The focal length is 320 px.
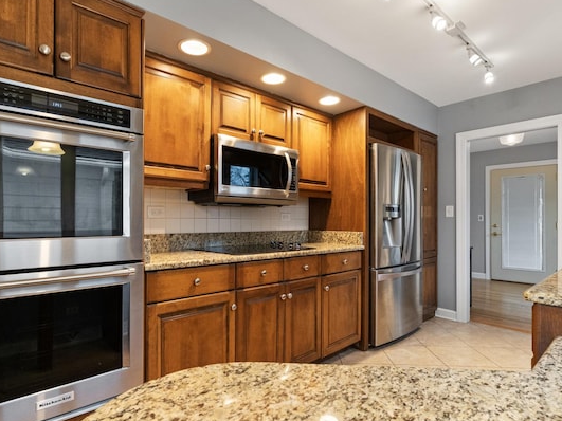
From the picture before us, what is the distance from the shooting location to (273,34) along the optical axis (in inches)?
81.7

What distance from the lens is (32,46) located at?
4.06 ft

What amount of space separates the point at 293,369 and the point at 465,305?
3802mm

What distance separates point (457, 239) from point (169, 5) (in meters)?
3.58

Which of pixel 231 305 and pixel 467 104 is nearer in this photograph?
pixel 231 305

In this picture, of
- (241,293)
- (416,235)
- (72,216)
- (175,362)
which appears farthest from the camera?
(416,235)

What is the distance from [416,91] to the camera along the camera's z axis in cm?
348

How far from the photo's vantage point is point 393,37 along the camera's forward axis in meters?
2.41

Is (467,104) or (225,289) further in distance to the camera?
(467,104)

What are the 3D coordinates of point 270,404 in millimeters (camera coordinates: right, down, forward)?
(-15, 271, 449)

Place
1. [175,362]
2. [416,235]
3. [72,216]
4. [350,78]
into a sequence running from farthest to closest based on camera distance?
[416,235]
[350,78]
[175,362]
[72,216]

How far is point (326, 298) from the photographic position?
8.13 feet

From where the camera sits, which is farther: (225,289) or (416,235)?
(416,235)

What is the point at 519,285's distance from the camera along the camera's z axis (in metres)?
5.68

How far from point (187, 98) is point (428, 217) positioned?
2964 mm

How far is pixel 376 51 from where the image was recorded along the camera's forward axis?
261 centimetres

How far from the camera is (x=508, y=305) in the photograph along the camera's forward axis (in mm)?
4419

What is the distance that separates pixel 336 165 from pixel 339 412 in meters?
2.72

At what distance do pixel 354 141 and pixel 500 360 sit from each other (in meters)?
2.18

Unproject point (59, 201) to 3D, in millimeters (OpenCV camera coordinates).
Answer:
(-910, -37, 1285)

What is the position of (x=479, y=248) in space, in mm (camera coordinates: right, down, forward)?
(3666, 698, 6164)

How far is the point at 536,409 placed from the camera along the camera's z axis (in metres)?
0.45

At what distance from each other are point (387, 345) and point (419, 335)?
467mm
